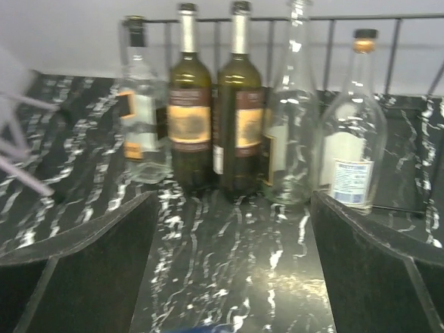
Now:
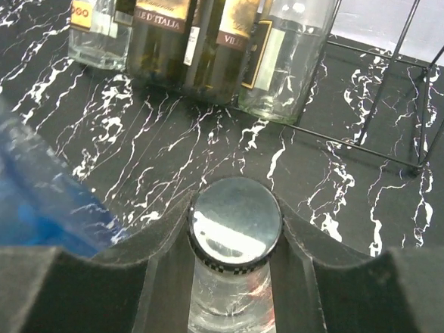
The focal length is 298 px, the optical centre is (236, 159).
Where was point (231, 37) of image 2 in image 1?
[246, 150]
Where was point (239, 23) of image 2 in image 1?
[249, 138]
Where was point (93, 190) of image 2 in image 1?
[175, 280]
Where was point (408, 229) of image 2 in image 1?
hidden
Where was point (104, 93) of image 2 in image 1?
[160, 197]
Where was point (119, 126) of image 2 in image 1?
[179, 223]
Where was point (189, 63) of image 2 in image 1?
[219, 172]
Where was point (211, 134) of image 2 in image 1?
[248, 215]
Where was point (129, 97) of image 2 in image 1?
[181, 196]
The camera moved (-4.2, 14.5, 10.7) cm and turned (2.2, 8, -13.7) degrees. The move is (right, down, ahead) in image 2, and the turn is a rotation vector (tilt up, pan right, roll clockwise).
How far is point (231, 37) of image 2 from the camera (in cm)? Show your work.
In image 1: (246, 150)
Lens distortion: small
Without the rotation = (246, 150) rotated by (-2.2, -8, 13.7) degrees = (205, 159)
Parallax in y = 159 - 37 = 122 px
Pixels from centre = 159 - 159 = 0 px
Depth = (focal length * move down - pixels from centre * move ahead) / parallax = (298 * 14.5 - 0 * 10.7) / 122 = (4321 - 0) / 122 = 4321 / 122 = 35.4 cm
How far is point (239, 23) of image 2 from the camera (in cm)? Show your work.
In image 1: (249, 138)
Lens distortion: small
Without the rotation = (249, 138) rotated by (-2.2, -8, 13.7) degrees = (211, 148)
Parallax in y = 148 - 23 = 125 px
Pixels from centre = 148 - 159 = -11 px
Depth = (focal length * move down - pixels from centre * move ahead) / parallax = (298 * 14.5 - (-11) * 10.7) / 125 = (4321 - (-117.7)) / 125 = 4438.7 / 125 = 35.5 cm
